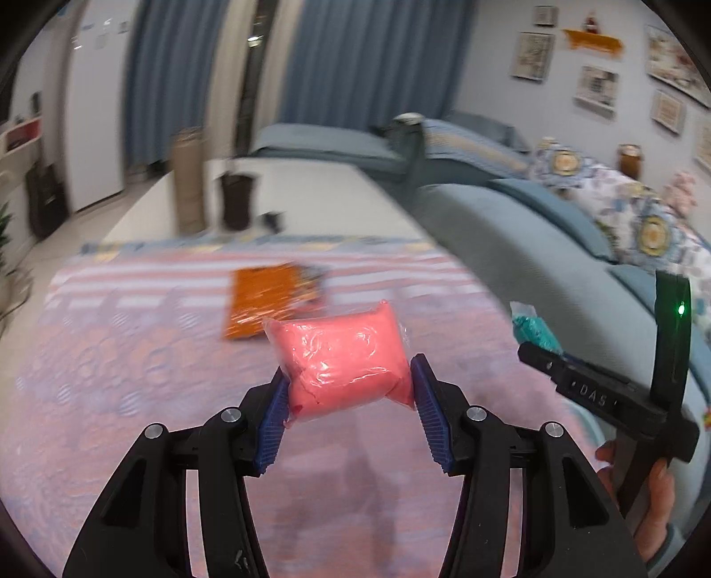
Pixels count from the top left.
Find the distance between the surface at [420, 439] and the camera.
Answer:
Maybe 21.9 centimetres.
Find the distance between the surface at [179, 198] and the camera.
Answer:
Maybe 36.6 centimetres.
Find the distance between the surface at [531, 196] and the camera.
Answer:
Maybe 92.6 centimetres.
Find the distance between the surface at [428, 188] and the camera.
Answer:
Maybe 105.5 centimetres.
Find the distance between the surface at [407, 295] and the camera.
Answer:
Maybe 37.9 centimetres.
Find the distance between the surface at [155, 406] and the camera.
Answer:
Maybe 18.4 centimetres.
